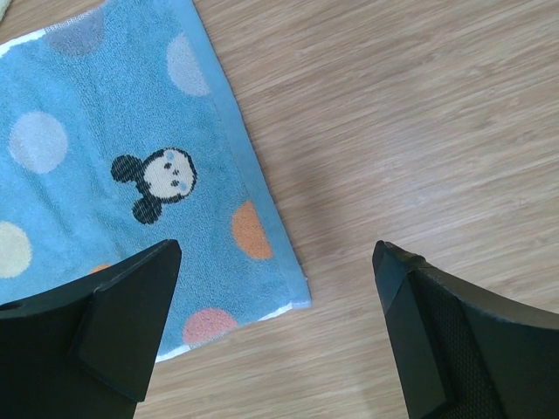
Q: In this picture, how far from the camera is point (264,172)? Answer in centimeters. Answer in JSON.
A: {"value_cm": 23.8}
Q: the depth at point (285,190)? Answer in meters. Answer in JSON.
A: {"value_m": 0.238}
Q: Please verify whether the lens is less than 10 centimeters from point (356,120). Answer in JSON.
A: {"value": false}
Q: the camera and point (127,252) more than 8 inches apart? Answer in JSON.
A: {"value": true}
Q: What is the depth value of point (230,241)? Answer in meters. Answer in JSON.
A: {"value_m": 0.245}
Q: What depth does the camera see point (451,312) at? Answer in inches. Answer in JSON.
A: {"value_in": 3.3}
